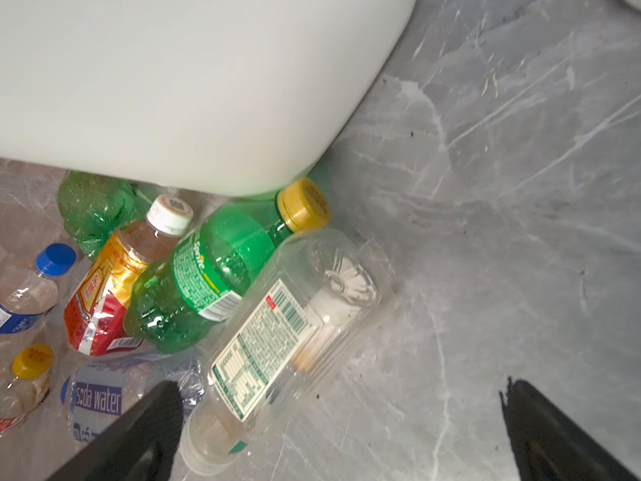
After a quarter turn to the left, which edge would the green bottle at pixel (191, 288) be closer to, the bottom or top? bottom
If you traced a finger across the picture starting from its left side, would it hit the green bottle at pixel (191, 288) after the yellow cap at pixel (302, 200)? no
